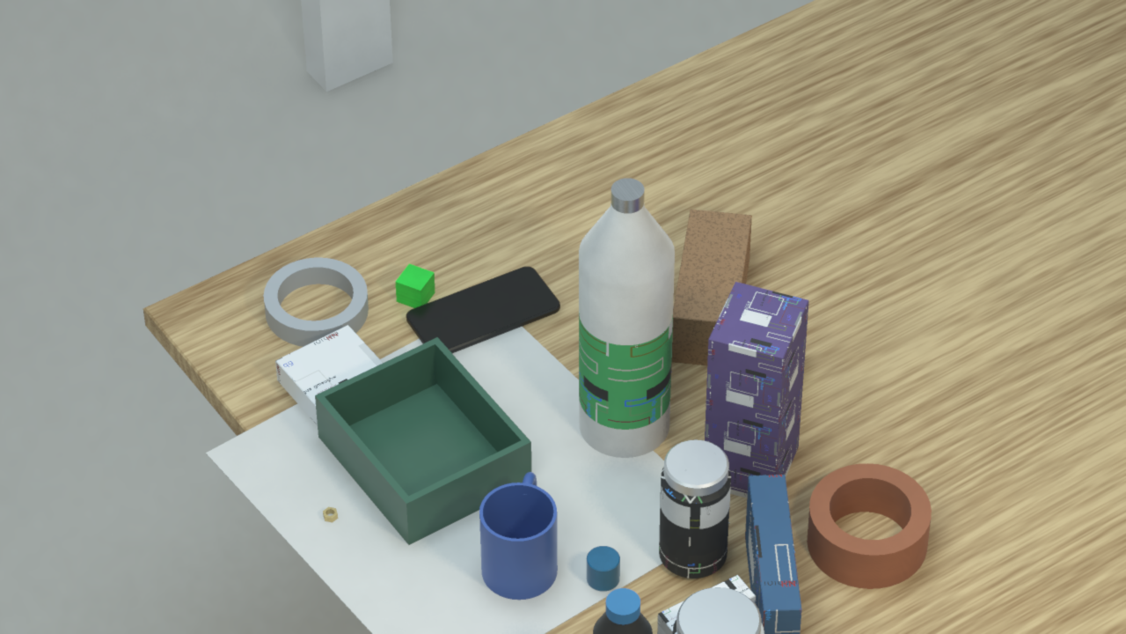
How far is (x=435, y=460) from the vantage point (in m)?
3.049

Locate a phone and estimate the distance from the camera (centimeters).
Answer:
(485, 310), 318.4 centimeters

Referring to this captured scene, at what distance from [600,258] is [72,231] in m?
1.498

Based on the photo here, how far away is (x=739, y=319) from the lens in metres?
2.904

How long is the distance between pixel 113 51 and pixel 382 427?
1.548 m

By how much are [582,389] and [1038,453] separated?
0.444m

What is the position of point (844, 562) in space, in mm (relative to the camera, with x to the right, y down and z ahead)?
(259, 225, 2924)

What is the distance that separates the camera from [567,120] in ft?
11.149

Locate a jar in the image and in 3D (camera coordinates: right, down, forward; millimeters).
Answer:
(694, 509), at (119, 174, 2872)

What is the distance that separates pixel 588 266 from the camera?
2902 millimetres

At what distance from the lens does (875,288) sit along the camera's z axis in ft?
10.556

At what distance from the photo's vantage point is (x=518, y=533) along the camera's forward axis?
9.738 feet

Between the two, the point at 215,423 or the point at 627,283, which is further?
the point at 215,423

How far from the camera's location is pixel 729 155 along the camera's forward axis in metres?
3.358

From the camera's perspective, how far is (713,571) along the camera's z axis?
2944mm

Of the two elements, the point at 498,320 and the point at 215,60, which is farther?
the point at 215,60

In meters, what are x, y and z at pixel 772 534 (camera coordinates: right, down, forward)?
(0.189, 0.197, 2.872)

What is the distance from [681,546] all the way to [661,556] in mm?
45
